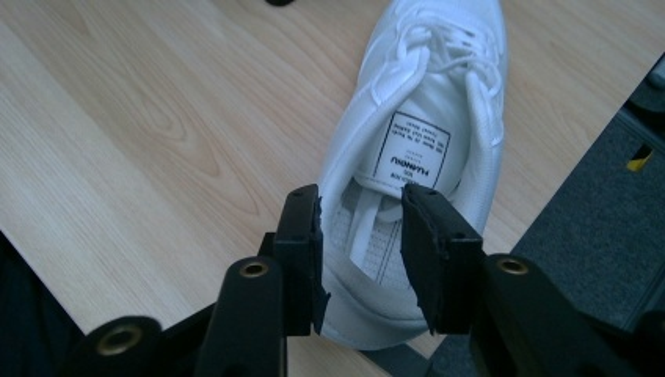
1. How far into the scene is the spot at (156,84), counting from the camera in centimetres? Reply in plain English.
From the viewpoint of this photo, the spot at (156,84) is 25.0 cm away.
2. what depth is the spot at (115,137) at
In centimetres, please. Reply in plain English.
The spot at (115,137) sits 23.4 cm from the camera.
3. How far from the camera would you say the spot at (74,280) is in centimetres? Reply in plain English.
The spot at (74,280) lies at roughly 20.4 cm from the camera.
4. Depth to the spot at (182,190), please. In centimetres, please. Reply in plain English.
Along the camera's viewing axis, the spot at (182,190) is 22.7 cm out.
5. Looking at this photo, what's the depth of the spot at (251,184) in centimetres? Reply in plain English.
The spot at (251,184) sits 23.4 cm from the camera.
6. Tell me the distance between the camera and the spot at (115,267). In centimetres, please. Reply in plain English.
The image puts the spot at (115,267) at a depth of 20.8 cm.
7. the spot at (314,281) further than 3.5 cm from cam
Yes
